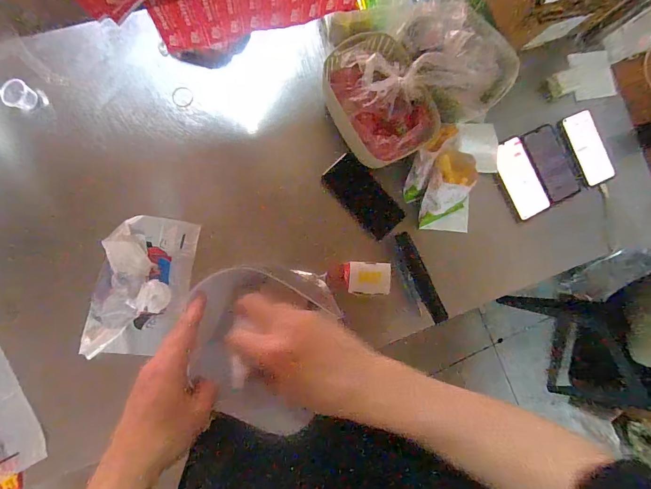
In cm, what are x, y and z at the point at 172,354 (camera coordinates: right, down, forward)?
(-14.9, 10.7, 35.6)

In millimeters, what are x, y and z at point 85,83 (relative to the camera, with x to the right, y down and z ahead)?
(-408, -274, 623)

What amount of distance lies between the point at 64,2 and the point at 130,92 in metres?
0.418

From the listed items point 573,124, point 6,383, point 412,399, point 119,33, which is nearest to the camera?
point 412,399

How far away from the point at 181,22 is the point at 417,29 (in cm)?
43.5

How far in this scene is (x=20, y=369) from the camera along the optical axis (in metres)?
0.588

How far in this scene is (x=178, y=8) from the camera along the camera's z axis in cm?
30.7

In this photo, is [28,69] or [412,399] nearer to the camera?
[412,399]

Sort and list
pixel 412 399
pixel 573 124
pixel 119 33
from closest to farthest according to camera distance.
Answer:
pixel 412 399
pixel 119 33
pixel 573 124

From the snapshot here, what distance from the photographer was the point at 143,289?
590 mm

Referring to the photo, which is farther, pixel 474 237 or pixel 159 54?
pixel 474 237

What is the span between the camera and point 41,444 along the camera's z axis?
22.79 inches

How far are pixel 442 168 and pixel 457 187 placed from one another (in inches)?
1.68

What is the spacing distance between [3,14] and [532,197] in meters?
0.763

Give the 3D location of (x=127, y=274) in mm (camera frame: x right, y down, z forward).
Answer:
(-321, 49, 595)

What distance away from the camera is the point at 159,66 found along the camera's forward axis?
0.642m

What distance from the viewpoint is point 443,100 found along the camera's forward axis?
607mm

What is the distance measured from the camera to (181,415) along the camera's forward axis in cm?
34.9

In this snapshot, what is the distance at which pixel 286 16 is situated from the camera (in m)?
0.353

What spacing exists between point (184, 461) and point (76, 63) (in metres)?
0.645

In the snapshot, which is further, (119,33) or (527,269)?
(527,269)

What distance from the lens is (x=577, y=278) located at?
735 millimetres

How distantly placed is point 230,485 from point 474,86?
70.9 cm
